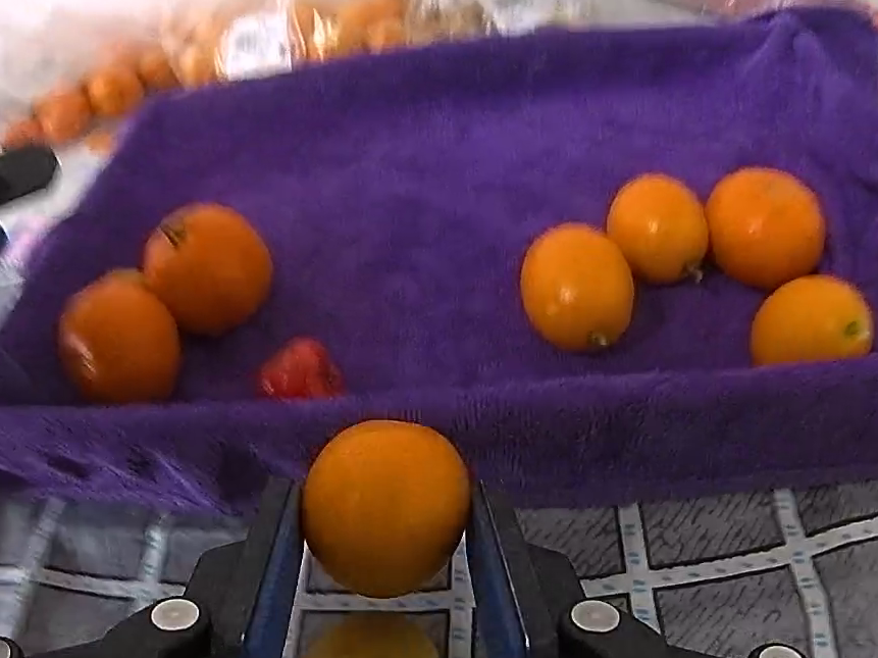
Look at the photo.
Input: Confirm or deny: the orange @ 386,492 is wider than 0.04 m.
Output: no
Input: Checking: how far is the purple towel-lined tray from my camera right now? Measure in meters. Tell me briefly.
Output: That's 0.252 m.
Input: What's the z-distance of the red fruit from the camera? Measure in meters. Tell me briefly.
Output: 0.167 m.
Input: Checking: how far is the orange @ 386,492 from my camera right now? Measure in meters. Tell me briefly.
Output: Maybe 0.102 m.
